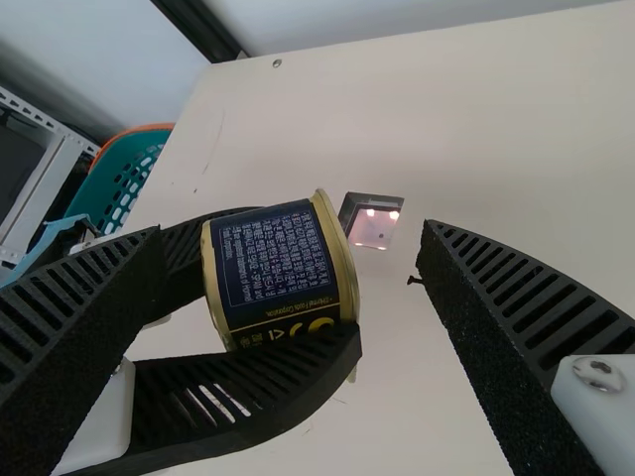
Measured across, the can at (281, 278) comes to 0.049 m.
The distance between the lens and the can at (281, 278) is 0.128 m.
